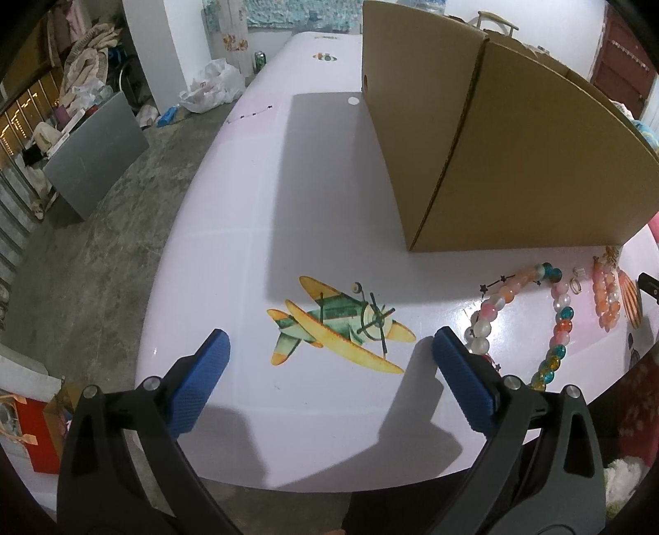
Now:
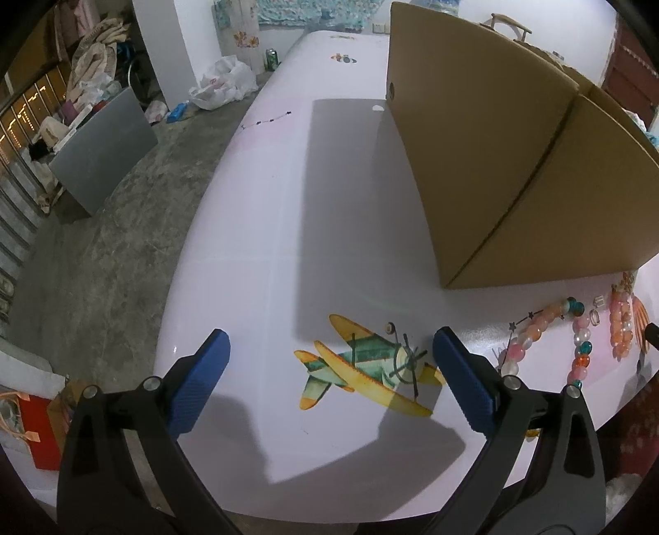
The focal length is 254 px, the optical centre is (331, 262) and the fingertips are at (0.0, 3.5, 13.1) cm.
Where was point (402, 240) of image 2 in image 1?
[369, 211]
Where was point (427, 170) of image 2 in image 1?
[392, 148]
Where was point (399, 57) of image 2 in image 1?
[371, 50]
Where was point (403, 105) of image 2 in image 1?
[376, 95]
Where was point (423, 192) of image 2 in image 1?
[391, 169]
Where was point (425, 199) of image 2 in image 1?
[392, 175]
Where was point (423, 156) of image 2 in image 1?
[389, 137]
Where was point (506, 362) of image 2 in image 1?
[479, 321]
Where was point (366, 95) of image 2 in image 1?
[343, 89]
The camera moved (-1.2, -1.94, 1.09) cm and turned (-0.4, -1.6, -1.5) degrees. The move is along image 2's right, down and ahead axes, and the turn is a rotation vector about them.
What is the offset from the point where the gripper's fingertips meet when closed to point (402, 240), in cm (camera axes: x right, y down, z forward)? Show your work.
In image 1: (369, 211)
Lens distortion: small
Corrected for the turn = (369, 211) rotated by (0.4, 1.6, 1.5) degrees = (378, 210)
Shift in y = 210 - 240 = -30 px
Pixels from centre = 210 - 262 = -52 px
Depth = (focal length × move down - pixels from centre × move ahead) / shift = (254 × (-1.94) - (-52) × 1.09) / (-30) = (-492.76 - (-56.68)) / (-30) = -436.08 / (-30) = 14.5 cm
Right of the camera ≈ 4.2 cm
Down from the camera ≈ -1.3 cm
From the fingertips = (right, down, depth) - fingertips = (4.2, -1.3, 14.5) - (0.0, 3.5, 13.1) = (4.2, -4.8, 1.4) cm
If I closed now, would that point be between the fingertips? no
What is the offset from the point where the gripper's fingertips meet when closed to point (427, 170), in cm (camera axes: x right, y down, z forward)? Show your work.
In image 1: (392, 148)
Lens distortion: too large to triangulate
Estimated depth ≈ 13.6 cm
Right of the camera ≈ 5.7 cm
Down from the camera ≈ -5.5 cm
From the fingertips = (right, down, depth) - fingertips = (5.7, -5.5, 13.6) - (0.0, 3.5, 13.1) = (5.7, -9.0, 0.5) cm
If I closed now, would that point be between the fingertips? no
